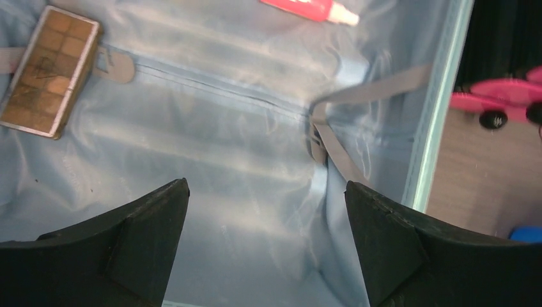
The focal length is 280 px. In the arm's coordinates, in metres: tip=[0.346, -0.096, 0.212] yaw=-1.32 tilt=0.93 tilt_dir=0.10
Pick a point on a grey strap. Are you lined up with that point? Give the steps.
Grey strap: at (411, 79)
Spot straight below the gripper: (237, 177)
Error right in the image ≈ 0.173 m
Error up in the image ≈ 0.101 m
Image right, in the arm's axes = (cos(yaw), sin(yaw)) = (cos(-1.32), sin(-1.32)) = (0.248, -0.969)
Image up, in the arm's axes = (-sin(yaw), cos(yaw)) = (0.969, 0.248)
Move = error right × image right + error up × image up = 0.173 × (0.248, -0.969) + 0.101 × (0.969, 0.248) = (0.141, -0.143) m
Target = tip + move = (0.346, -0.096) + (0.141, -0.143) = (0.487, -0.239) m
Length of the move = √(0.141² + (-0.143)²) = 0.201 m
Lined up (within 0.02 m)? 0.201 ≥ 0.02, so no
